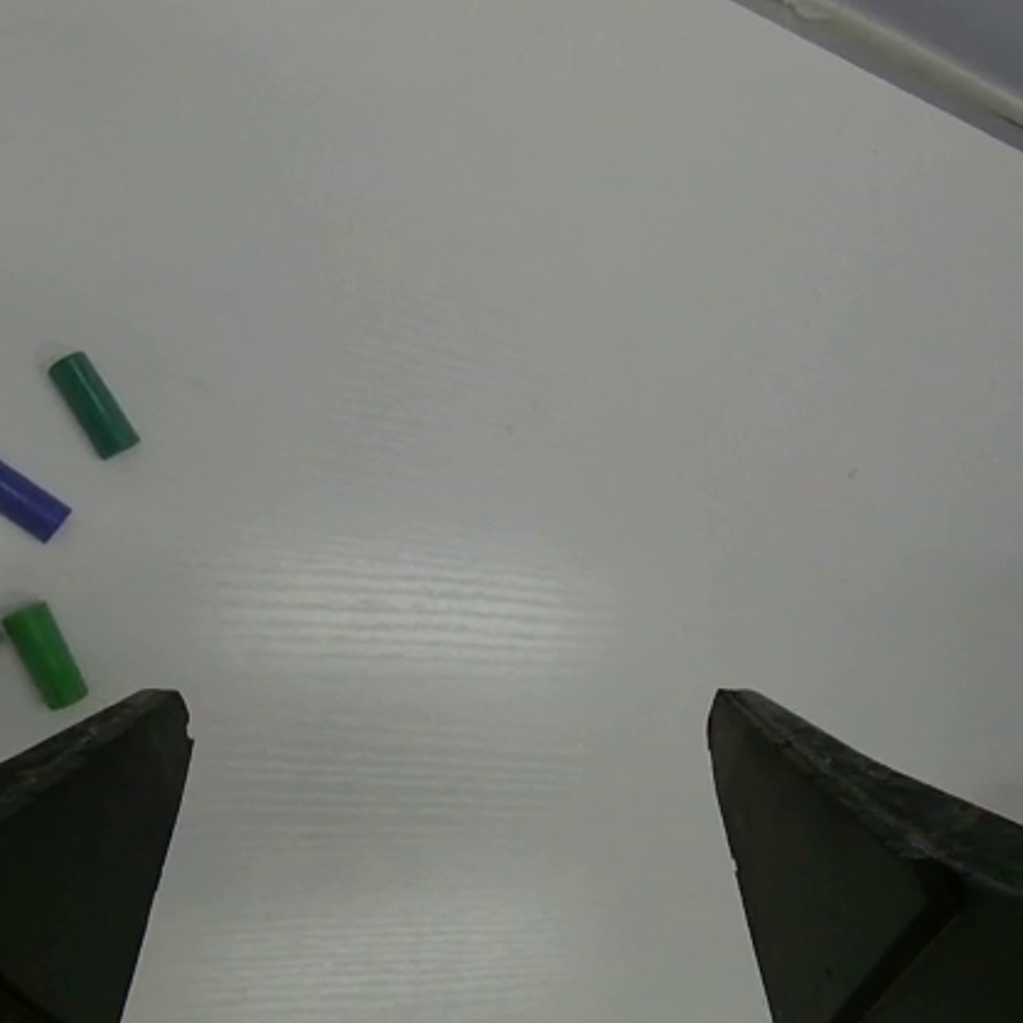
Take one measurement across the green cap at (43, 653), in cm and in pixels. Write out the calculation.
True size ≈ 3.0 cm
Edges: (22, 609), (68, 705)
Size in pixels = √((68 - 22)² + (705 - 609)²) = 106 px
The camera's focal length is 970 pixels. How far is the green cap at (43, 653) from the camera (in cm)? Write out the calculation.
Distance from the camera = focal length × true size / size in pixels = 970 × 3.0 / 106 = 27.5 cm
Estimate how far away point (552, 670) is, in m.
0.360
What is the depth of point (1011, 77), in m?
0.502
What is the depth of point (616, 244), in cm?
37.6
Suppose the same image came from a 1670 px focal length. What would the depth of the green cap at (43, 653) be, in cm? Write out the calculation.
Distance from the camera = focal length × true size / size in pixels = 1670 × 3.0 / 106 = 47.3 cm
